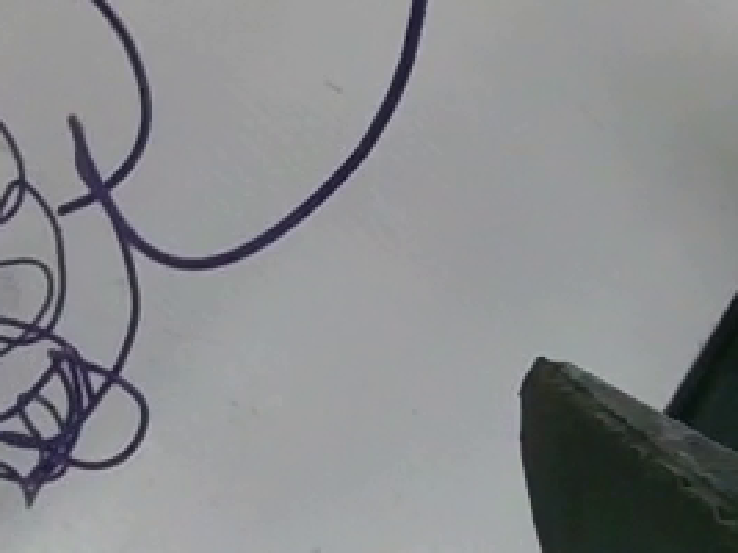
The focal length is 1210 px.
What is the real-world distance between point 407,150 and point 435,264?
4.4 centimetres

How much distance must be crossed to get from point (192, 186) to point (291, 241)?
3.9 centimetres

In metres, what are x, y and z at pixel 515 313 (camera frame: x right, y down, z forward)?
(0.050, 0.013, 0.443)

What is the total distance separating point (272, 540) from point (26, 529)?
77mm

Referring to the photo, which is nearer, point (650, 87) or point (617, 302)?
point (617, 302)

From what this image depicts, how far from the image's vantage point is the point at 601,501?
127 millimetres

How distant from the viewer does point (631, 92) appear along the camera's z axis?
0.51 meters

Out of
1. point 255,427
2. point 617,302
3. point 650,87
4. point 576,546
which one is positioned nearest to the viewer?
point 576,546

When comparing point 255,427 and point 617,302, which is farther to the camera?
point 617,302

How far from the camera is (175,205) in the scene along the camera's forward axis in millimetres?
399

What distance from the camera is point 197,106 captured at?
0.42 m

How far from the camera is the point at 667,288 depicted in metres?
0.48

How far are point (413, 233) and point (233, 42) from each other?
9.4 cm

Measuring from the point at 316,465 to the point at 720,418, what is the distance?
6.50 inches

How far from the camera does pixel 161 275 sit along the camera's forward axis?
38.8 cm

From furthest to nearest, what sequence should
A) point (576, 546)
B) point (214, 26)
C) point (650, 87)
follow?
point (650, 87) > point (214, 26) > point (576, 546)

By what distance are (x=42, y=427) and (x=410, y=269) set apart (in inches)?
5.66

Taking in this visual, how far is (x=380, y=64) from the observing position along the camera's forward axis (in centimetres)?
45.6

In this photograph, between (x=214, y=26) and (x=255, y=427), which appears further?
(x=214, y=26)

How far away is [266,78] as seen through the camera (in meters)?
0.43

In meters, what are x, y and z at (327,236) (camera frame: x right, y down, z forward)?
(-0.016, -0.014, 0.420)

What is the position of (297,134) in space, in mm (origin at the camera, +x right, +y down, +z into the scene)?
(-27, -51, 429)

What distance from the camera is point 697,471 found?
11.0 centimetres
